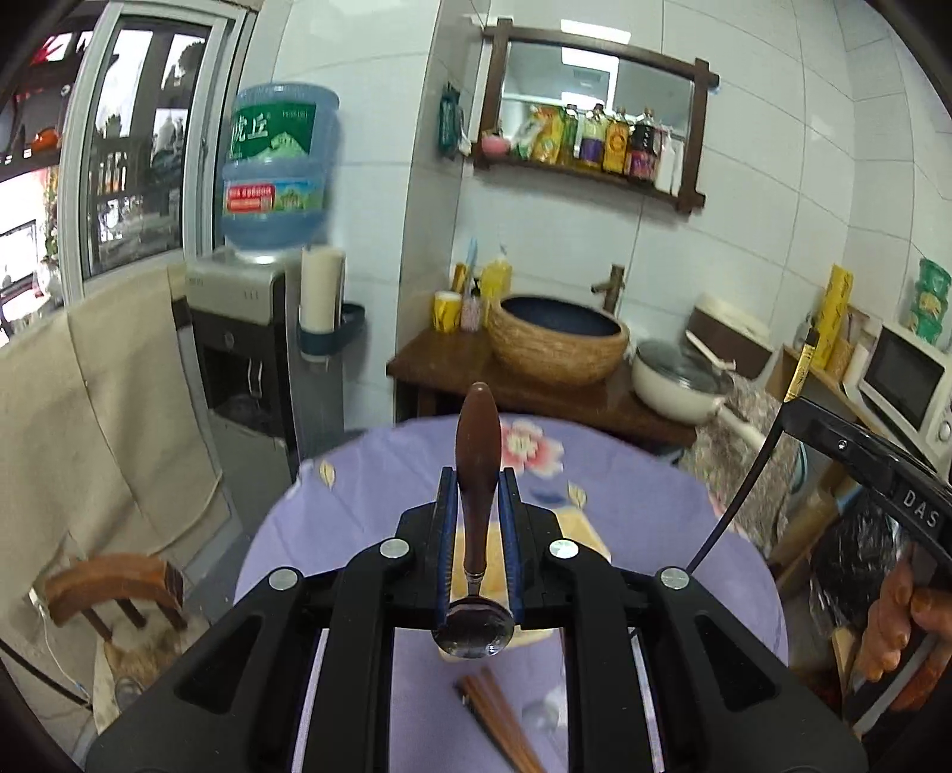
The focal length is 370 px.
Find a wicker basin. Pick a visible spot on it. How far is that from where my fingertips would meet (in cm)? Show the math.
Where the fingertips would meet: at (475, 479), depth ≈ 13.1 cm
Wicker basin: at (550, 339), depth ≈ 79.9 cm
Forward = object depth - fingertip depth = 79.9 - 13.1 = 66.8 cm
Right of the fingertips ≈ 16.6 cm
Down from the fingertips ≈ -13.4 cm
Total distance = sqrt(forward^2 + right^2 + down^2) = sqrt(66.8^2 + 16.6^2 + (-13.4)^2) = 70.1 cm
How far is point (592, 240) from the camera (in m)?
1.068
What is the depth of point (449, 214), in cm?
106.1
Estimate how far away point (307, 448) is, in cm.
89.3
